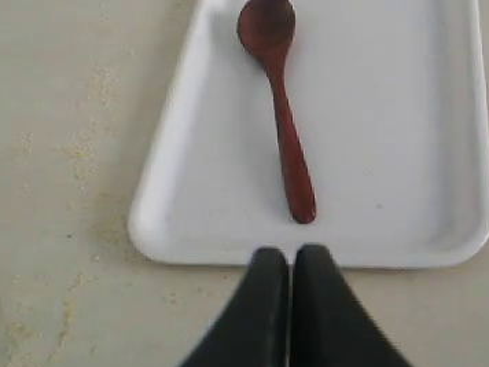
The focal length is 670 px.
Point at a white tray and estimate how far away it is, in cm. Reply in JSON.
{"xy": [386, 87], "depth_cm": 41.7}
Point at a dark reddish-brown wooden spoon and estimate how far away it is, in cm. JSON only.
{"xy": [267, 19], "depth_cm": 45.9}
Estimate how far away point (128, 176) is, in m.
0.418
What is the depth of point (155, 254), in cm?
36.4
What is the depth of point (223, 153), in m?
0.411
